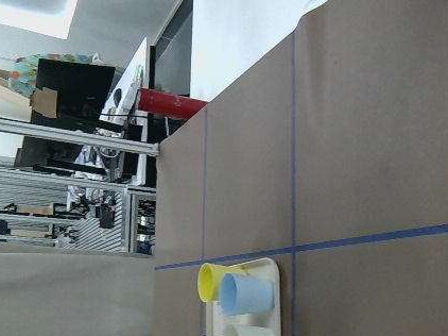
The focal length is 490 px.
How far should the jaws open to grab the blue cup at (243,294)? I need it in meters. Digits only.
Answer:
0.064
